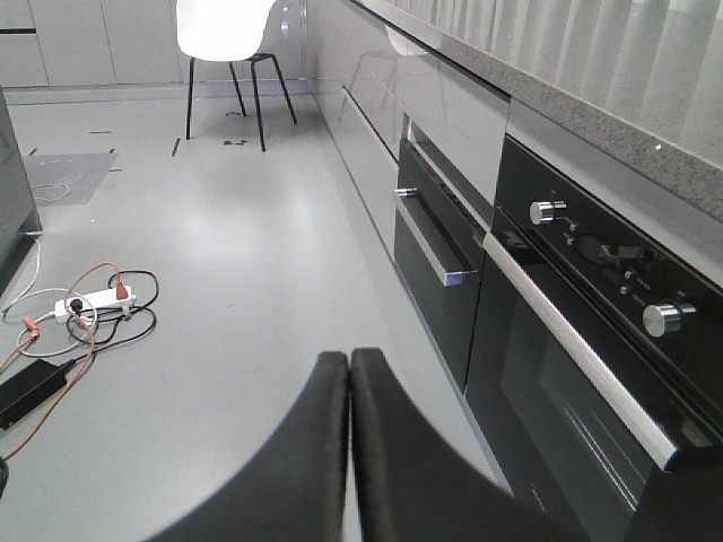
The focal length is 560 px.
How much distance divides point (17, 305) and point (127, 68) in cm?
228.1

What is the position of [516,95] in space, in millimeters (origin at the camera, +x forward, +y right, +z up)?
(785, 237, 214)

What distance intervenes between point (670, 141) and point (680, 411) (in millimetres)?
260

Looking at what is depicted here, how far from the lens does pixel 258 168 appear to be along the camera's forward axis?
8.761 feet

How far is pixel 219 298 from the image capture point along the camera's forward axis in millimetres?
1739

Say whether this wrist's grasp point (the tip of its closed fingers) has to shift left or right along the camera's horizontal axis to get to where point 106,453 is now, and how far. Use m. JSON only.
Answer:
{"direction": "left", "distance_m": 0.525}

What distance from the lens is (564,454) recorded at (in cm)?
81.4

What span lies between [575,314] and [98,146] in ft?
9.128

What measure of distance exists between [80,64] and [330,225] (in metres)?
2.304

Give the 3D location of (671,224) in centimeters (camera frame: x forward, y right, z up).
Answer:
(53.9, 31.0, 2.3)

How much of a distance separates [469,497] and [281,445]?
0.028 metres

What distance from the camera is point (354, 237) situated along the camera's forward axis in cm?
208.9

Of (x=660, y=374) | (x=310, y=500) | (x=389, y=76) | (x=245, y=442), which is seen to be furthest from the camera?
(x=389, y=76)

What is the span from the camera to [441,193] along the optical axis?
1.229 meters

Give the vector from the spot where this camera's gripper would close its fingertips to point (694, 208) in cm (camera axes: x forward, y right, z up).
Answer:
(38.5, 31.2, 6.6)

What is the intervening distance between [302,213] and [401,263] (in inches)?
28.32

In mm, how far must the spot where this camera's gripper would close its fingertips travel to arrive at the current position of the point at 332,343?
1455

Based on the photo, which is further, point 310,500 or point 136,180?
point 136,180

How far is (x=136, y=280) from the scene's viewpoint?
1.824 m

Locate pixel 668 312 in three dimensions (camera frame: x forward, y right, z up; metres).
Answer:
(0.543, 0.309, -0.062)

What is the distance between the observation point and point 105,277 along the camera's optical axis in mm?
1843

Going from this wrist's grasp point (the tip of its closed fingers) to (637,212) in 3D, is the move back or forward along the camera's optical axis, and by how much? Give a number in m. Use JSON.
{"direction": "forward", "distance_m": 0.466}

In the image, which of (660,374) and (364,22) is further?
(364,22)

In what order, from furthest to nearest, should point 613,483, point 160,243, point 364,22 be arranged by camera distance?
point 160,243
point 364,22
point 613,483

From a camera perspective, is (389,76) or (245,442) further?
(389,76)

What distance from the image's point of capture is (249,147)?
2.936 meters

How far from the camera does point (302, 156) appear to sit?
2.825 metres
